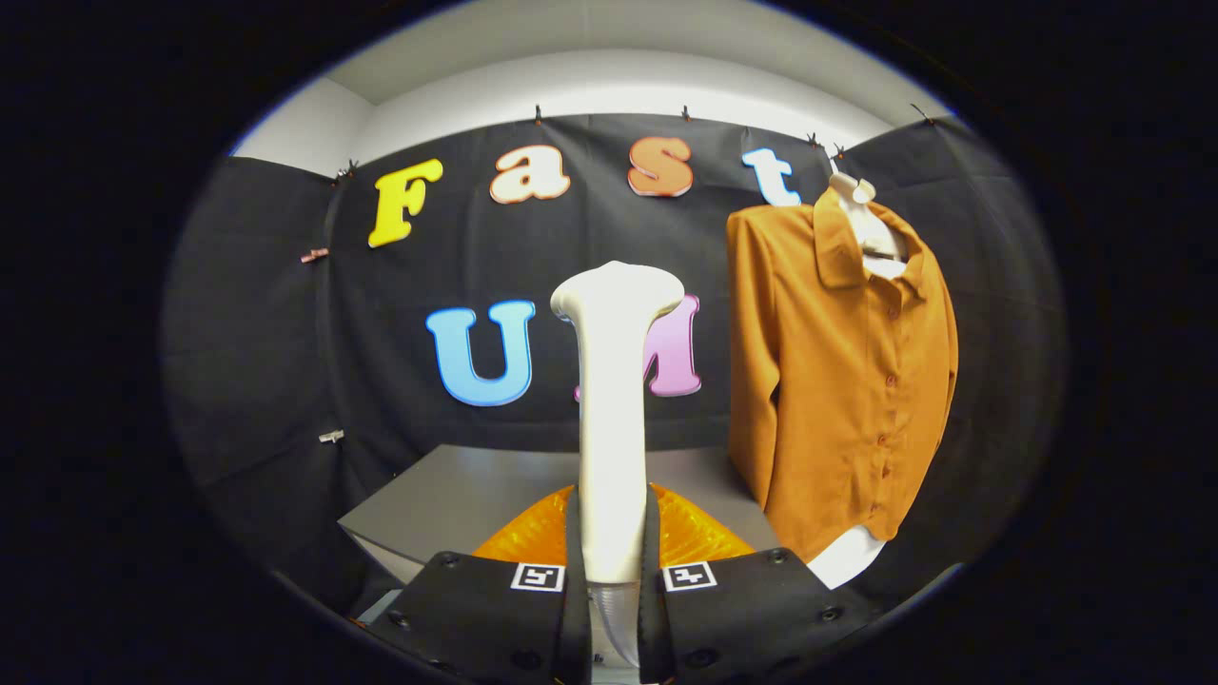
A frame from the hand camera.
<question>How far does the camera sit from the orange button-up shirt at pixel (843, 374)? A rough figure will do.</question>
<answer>301 mm</answer>
